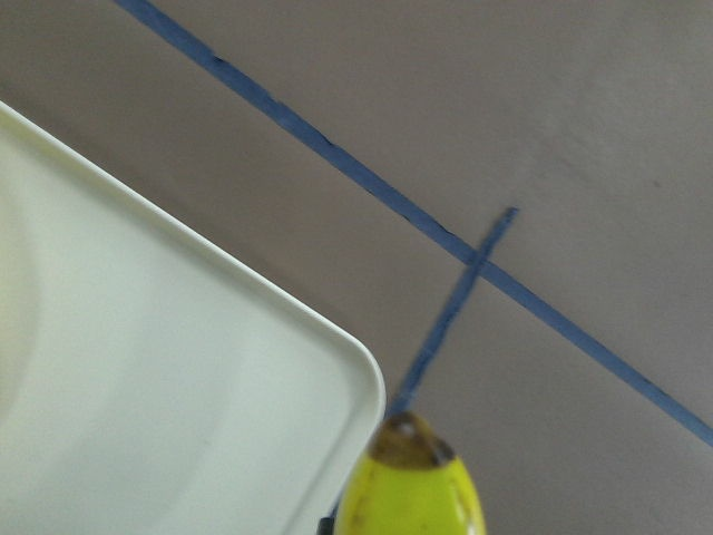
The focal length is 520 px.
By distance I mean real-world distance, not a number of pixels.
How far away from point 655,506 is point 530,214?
7.43 inches

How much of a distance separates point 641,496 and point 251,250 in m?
0.26

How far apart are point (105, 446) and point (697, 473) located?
0.33 meters

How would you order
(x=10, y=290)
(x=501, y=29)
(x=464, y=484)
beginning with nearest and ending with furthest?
(x=464, y=484) → (x=10, y=290) → (x=501, y=29)

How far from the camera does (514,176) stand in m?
0.27

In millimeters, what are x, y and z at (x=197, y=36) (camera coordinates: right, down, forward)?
(-73, -107, 236)

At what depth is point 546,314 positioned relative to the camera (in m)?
0.28

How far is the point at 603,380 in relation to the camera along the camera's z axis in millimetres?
292

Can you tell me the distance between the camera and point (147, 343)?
0.23m

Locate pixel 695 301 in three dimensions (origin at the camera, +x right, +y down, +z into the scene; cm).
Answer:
(20.1, 1.8, 30.6)

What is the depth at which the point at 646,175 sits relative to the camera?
0.964 ft

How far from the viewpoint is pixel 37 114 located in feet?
0.72

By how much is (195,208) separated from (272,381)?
0.09 metres

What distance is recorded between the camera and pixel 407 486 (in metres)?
0.11

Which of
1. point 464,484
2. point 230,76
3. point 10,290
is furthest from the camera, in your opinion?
point 230,76

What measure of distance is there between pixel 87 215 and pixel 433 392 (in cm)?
18.3

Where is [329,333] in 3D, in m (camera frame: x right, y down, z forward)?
(-0.013, 0.031, 0.250)

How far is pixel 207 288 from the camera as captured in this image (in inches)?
9.30

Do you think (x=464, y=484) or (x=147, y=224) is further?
(x=147, y=224)

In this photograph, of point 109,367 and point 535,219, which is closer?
point 109,367

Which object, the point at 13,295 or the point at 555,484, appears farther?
the point at 555,484

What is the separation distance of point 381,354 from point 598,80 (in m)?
0.19

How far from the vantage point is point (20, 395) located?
21.8 centimetres
